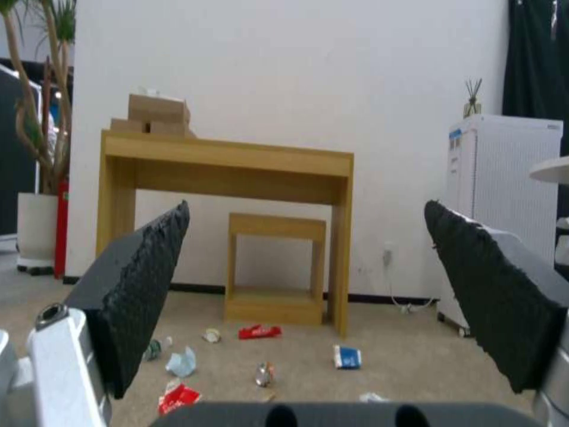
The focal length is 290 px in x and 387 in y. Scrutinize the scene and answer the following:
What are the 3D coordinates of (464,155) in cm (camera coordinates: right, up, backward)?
(112.0, 27.2, -177.3)

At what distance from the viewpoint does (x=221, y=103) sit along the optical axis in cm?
215.5

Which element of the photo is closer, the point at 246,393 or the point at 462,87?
the point at 246,393

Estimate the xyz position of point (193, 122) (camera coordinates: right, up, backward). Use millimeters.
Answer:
(-677, 506, -2142)

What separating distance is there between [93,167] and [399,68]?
2.38m

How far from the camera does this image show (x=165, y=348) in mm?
1303

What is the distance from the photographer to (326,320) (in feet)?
6.00

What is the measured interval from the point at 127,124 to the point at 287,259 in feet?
4.13

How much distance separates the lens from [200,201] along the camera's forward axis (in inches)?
85.38

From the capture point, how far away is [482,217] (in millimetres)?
1694

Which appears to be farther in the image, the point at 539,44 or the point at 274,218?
the point at 539,44

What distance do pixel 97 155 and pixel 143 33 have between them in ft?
2.45

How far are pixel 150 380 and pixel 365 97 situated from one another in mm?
1992

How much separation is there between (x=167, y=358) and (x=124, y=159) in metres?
0.95

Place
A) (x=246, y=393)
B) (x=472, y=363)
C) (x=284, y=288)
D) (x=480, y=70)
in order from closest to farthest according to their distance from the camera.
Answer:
1. (x=246, y=393)
2. (x=472, y=363)
3. (x=284, y=288)
4. (x=480, y=70)

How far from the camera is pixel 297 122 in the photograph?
219.9 centimetres

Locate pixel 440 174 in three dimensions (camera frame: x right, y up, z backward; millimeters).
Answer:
(1256, 237, -2297)

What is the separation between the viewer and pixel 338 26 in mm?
2210

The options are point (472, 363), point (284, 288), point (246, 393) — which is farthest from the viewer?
point (284, 288)

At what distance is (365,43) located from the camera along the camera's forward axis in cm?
222.9

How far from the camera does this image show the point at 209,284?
2.15 meters

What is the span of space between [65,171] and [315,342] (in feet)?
7.67
